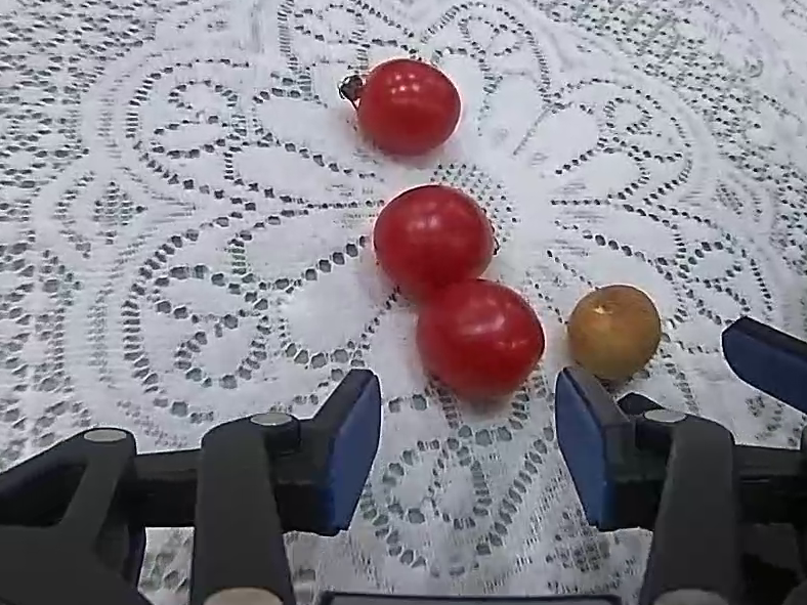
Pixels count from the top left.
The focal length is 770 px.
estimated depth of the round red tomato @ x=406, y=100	0.234 metres
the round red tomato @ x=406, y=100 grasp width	0.033 metres
